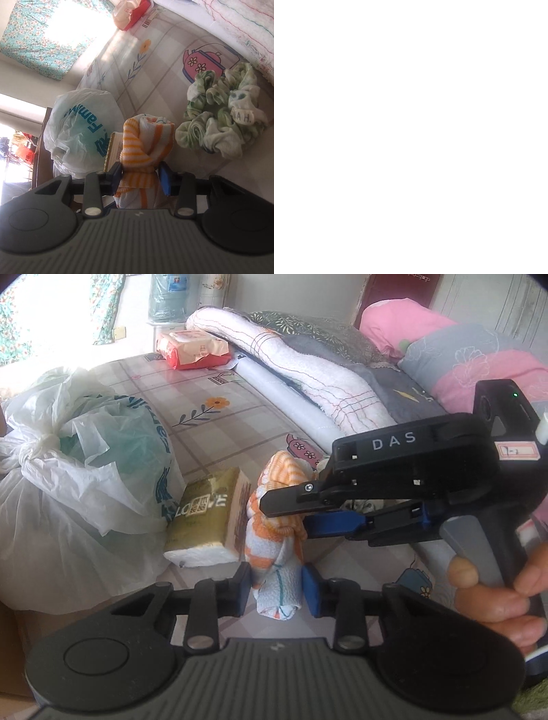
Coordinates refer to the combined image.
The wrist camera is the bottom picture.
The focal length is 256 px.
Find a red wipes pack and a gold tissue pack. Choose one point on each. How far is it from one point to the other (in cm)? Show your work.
Red wipes pack: at (194, 348), depth ≈ 38.6 cm
Gold tissue pack: at (205, 521), depth ≈ 15.7 cm
Offset across the image ≈ 31.9 cm
Depth offset = 38.6 - 15.7 = 22.9 cm
Total distance = √(offset across the image² + depth offset²) = √(31.9² + 22.9²) = 39.3 cm
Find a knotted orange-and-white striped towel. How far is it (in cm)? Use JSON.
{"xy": [274, 548], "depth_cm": 15.1}
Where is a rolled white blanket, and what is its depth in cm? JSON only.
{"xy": [301, 374], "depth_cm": 36.1}
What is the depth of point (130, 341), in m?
1.294
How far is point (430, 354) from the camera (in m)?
0.529
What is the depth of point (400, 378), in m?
0.632
